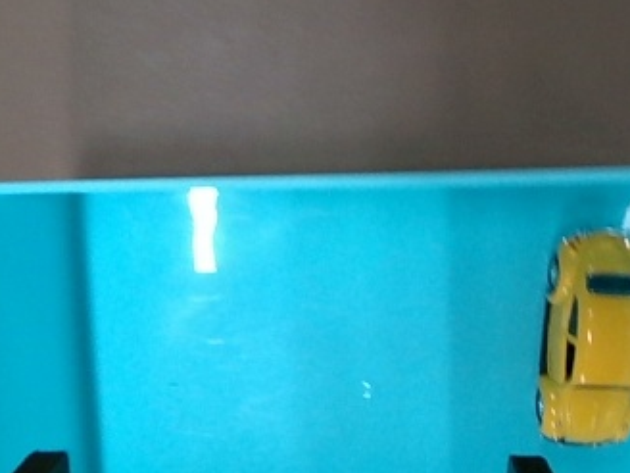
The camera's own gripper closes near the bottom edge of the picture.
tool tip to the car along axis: 157 millimetres
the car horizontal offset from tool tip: Right 121 millimetres
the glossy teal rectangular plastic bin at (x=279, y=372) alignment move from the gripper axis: Left 20 millimetres, down 50 millimetres
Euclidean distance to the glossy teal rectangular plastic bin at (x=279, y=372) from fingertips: 219 millimetres
